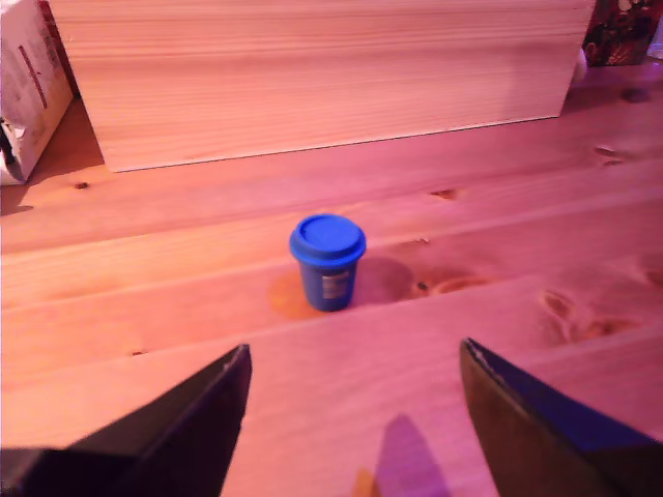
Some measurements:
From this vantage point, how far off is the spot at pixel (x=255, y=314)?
Close to 236 mm.
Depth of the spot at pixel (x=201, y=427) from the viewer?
About 94 mm.
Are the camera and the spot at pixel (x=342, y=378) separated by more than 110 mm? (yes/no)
Yes
